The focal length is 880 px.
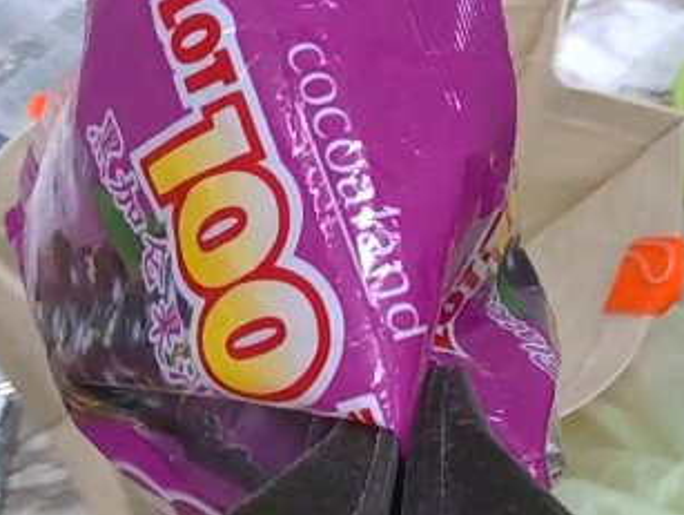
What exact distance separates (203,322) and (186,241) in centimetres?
1.2

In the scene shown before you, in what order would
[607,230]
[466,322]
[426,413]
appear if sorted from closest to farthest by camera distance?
[426,413] < [466,322] < [607,230]

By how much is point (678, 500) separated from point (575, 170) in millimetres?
171

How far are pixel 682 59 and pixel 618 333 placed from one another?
39.9 cm

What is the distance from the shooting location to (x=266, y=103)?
121mm

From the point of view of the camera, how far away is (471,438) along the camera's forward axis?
0.106 meters

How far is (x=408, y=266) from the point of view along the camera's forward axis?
11.7cm

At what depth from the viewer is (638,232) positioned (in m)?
0.391

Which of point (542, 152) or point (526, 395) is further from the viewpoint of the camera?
point (542, 152)

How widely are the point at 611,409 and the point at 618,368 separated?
0.187ft

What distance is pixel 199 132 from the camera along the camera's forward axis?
0.410 ft

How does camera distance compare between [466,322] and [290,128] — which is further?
[466,322]

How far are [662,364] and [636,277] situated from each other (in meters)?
0.057

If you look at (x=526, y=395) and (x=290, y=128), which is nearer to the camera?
(x=290, y=128)

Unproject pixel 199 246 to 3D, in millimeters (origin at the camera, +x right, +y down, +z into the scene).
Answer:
(-19, -1, 125)

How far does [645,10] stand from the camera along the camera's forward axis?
2.288ft

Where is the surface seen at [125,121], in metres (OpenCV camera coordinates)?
(-0.031, -0.020, 0.132)

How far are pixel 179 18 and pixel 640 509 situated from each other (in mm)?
290

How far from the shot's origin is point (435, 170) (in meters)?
0.122

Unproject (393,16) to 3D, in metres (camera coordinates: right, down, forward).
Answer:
(0.008, -0.035, 0.127)

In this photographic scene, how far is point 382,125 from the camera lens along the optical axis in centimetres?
12.1

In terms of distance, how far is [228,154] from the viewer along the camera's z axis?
0.123 metres

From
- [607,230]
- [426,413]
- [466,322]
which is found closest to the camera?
[426,413]
